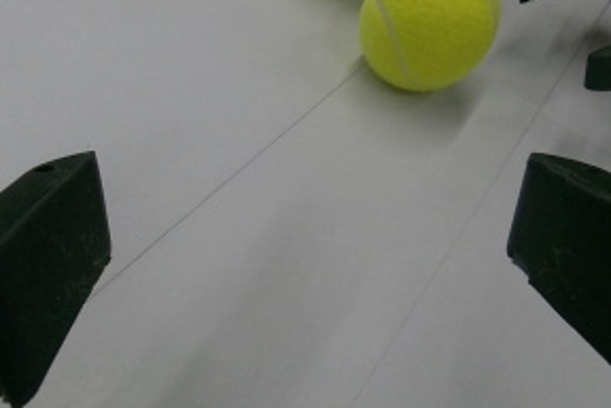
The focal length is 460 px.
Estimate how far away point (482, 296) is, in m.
0.188
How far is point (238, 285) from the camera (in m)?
0.173
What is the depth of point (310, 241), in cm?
18.9
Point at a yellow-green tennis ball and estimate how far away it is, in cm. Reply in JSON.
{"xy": [431, 9], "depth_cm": 20.3}
